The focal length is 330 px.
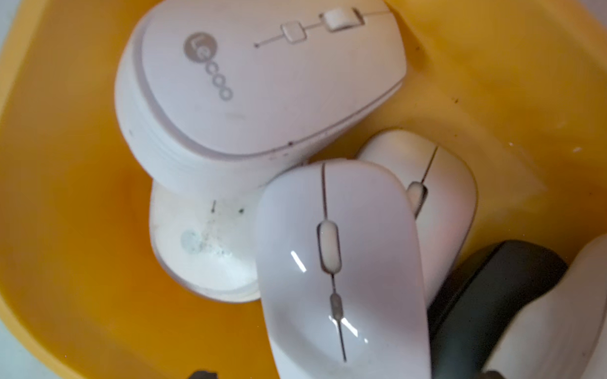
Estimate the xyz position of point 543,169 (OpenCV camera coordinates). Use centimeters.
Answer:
(10.5, -0.8, 12.9)

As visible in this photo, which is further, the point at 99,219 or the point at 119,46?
the point at 99,219

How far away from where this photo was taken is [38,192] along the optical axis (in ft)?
0.392

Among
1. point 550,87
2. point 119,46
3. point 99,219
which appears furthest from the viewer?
point 99,219

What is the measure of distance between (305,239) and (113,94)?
0.254ft

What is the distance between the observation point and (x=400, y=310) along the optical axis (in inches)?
3.93

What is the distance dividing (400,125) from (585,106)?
69 millimetres

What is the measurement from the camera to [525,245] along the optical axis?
0.433 ft

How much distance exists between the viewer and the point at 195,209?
0.134 m

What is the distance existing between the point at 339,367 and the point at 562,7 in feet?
0.367

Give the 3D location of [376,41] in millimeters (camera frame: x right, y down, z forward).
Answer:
(26, -48, 114)

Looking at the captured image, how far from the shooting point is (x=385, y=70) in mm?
114

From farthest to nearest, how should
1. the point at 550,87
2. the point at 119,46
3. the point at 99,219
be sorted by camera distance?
1. the point at 99,219
2. the point at 119,46
3. the point at 550,87

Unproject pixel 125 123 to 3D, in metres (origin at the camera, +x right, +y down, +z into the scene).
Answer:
(-0.051, -0.018, 0.109)

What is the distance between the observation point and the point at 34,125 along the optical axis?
11.0 centimetres

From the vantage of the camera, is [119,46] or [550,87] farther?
[119,46]

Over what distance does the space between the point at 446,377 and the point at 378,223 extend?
79mm

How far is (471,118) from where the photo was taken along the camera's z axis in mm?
136

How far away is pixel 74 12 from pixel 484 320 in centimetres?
16.7

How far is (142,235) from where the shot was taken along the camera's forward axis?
14.9 centimetres

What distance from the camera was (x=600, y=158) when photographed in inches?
3.82

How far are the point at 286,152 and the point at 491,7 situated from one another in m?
0.068

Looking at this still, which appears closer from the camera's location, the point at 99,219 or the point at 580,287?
the point at 580,287
